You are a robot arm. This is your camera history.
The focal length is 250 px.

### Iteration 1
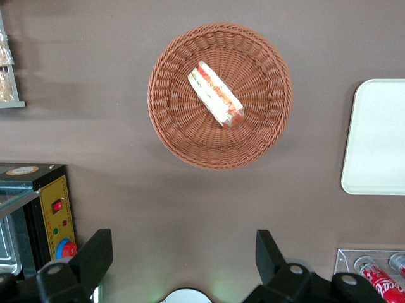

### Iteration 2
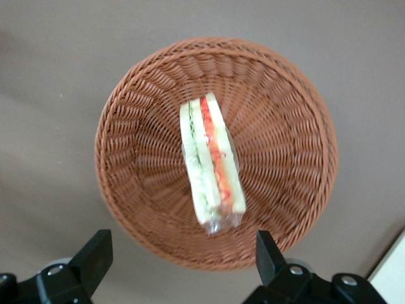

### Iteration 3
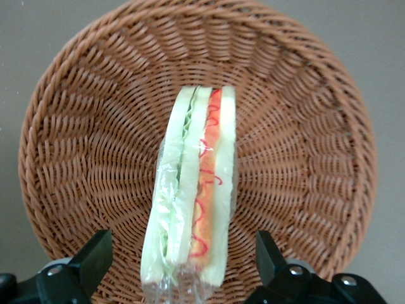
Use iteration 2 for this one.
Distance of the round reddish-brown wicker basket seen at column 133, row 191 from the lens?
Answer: 0.344 m.
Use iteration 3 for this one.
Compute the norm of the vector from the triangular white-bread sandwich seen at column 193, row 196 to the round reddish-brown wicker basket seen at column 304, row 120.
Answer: 0.133 m.
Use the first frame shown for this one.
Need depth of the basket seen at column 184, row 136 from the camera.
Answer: 0.560 m.
